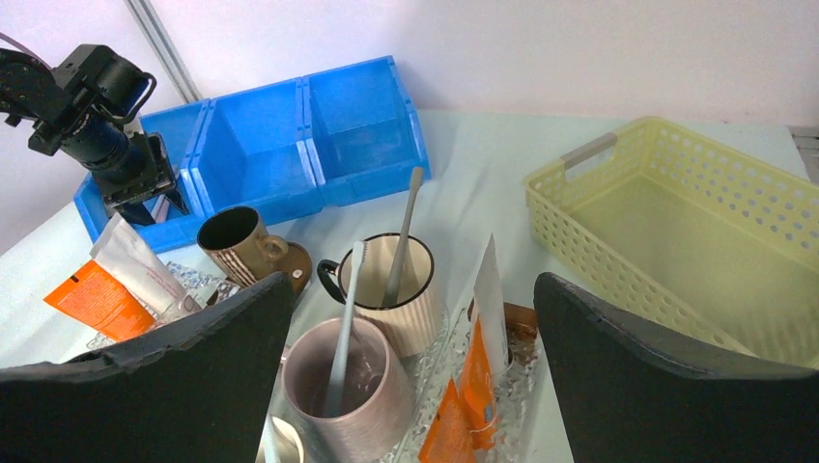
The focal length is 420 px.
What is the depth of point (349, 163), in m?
0.67
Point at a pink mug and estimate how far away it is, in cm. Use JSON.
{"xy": [379, 424], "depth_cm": 32.2}
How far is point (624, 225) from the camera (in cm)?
49.4
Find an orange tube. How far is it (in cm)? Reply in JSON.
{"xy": [98, 299], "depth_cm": 33.0}
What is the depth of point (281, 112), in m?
0.72
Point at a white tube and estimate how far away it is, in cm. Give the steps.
Pixel: (135, 256)
Endpoints: (129, 290), (159, 260)
Size in the image = sqrt((159 - 129)**2 + (290 - 260)**2) = 42 px
Real size ~ 3.5 cm
Distance = focal length * real size / size in the image = 420 * 3.5 / 42 = 35.0 cm
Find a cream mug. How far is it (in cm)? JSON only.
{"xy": [398, 326], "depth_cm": 36.7}
